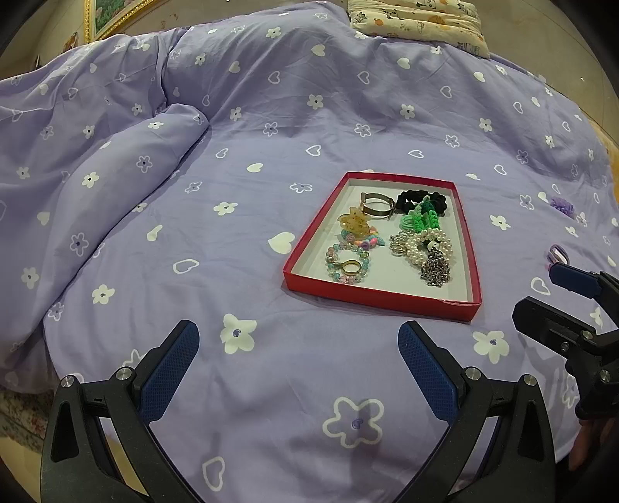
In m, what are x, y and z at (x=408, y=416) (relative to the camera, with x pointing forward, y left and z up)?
(0.128, -0.078, -0.115)

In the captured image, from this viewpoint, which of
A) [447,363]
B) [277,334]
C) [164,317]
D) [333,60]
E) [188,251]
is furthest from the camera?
[333,60]

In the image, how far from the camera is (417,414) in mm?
127

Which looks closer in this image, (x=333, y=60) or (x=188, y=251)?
(x=188, y=251)

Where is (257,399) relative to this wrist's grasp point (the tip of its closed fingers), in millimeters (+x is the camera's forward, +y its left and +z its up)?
(39, 34, -85)

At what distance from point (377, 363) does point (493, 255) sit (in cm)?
23.8

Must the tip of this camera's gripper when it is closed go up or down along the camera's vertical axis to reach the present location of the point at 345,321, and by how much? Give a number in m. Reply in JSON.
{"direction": "down", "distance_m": 0.027}

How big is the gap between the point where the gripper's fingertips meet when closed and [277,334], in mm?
95

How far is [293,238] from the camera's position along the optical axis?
328mm

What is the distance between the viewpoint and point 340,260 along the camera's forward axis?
0.29 metres

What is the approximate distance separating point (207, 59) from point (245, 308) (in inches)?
28.69

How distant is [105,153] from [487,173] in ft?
2.93

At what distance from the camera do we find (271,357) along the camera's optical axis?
0.20 metres

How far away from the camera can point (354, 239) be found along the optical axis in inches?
12.35

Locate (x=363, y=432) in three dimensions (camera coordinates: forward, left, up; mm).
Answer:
(126, -45, -123)

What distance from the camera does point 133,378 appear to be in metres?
0.06

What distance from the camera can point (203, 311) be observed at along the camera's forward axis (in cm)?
24.2

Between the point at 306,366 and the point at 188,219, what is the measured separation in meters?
0.33

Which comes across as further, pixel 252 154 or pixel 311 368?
pixel 252 154

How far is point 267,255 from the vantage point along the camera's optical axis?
0.31 m

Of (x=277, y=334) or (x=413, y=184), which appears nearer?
(x=277, y=334)

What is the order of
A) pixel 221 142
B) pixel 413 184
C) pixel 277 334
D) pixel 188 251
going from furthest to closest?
pixel 221 142
pixel 413 184
pixel 188 251
pixel 277 334

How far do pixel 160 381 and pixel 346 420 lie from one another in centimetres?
12.8

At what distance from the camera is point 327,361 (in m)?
0.18

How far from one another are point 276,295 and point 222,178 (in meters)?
0.35

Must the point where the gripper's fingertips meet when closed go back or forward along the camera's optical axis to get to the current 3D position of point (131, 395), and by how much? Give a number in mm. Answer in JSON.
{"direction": "back", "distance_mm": 76}

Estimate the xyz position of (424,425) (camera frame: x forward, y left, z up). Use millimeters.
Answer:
(119, -90, -122)
